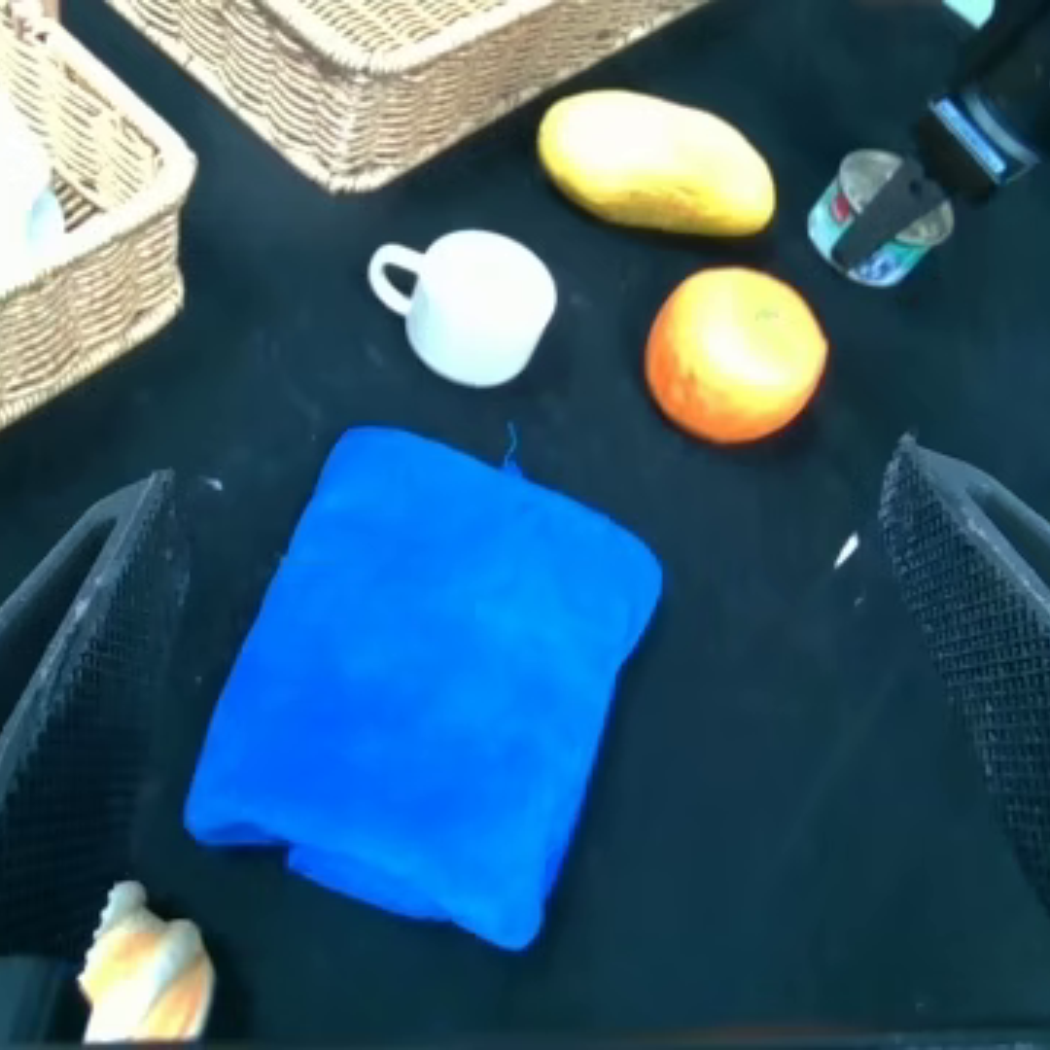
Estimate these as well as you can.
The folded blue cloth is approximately 11.7 centimetres in width.
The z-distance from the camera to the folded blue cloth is 28.9 centimetres.
